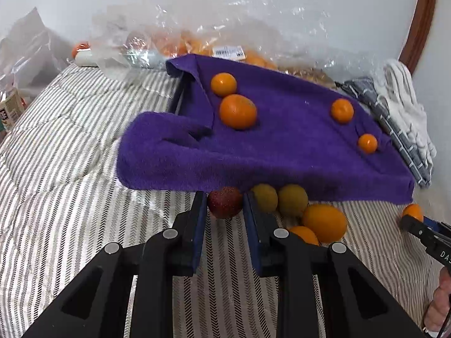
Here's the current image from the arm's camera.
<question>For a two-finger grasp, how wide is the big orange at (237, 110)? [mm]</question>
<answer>~41 mm.</answer>
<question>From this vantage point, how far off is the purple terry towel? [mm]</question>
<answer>~218 mm.</answer>
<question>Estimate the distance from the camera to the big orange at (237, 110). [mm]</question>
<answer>~193 mm.</answer>
